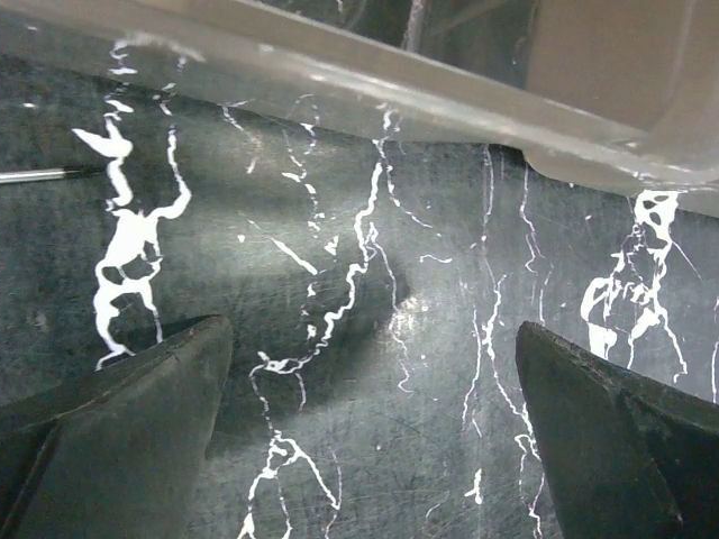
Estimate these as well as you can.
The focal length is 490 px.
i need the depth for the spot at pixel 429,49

~16.2 cm.

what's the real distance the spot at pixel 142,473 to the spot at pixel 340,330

~8.3 cm.

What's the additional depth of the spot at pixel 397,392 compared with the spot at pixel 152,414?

~7.9 cm.

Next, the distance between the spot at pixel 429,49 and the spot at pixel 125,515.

~15.4 cm.

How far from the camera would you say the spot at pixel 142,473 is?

~9.8 cm.

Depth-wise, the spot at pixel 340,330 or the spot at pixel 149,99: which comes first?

The spot at pixel 149,99.

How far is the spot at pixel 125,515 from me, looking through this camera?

~9.1 cm.

